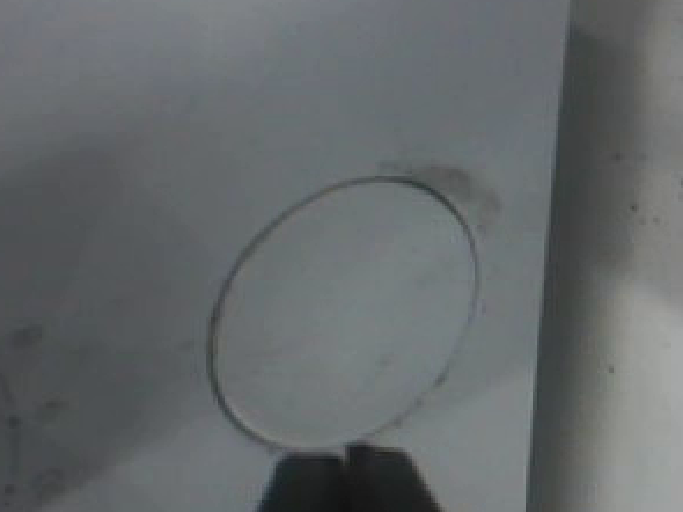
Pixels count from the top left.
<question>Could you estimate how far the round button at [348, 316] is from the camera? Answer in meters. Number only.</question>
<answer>0.133</answer>
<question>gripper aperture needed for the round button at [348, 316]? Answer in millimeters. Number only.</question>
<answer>36</answer>
